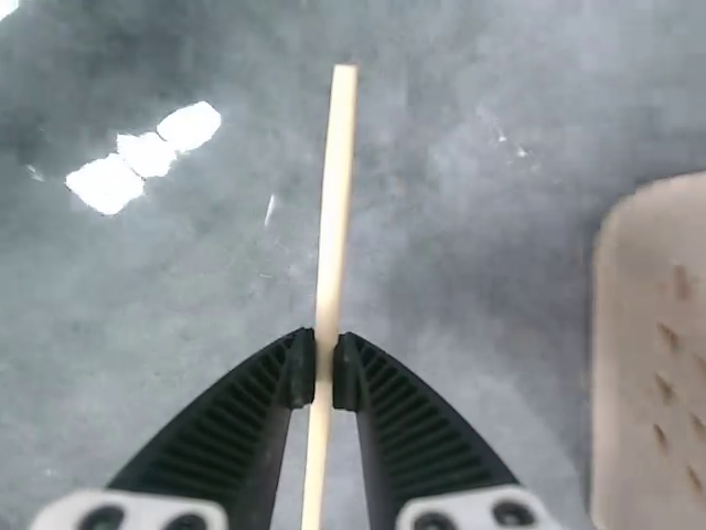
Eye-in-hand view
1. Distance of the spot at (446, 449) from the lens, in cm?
9.0
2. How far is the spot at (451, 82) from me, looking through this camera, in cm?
13.0
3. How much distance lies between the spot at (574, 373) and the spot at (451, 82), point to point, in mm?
106
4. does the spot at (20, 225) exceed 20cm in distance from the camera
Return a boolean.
false
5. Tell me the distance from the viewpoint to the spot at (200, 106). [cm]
13.2
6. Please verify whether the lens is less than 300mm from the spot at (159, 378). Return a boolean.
true
